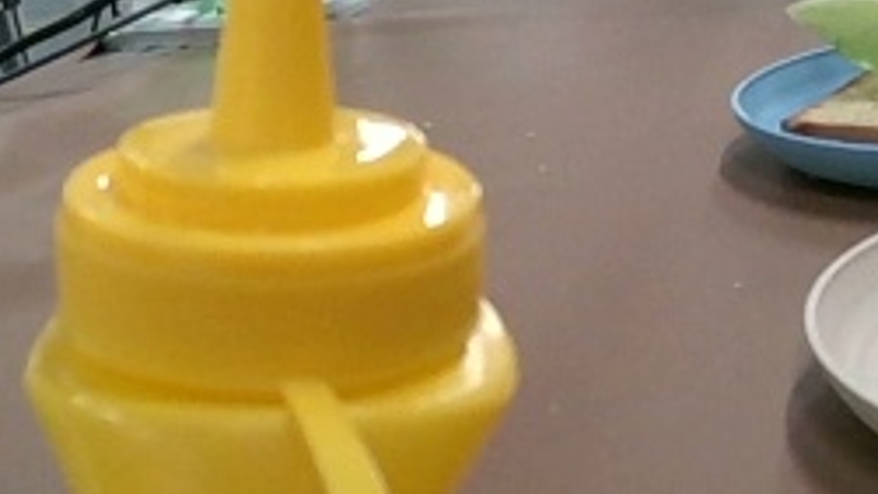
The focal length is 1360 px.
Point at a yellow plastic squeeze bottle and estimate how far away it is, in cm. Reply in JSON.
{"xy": [274, 236], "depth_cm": 11.2}
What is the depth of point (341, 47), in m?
1.045
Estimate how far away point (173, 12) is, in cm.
118.2
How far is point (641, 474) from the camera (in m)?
0.386
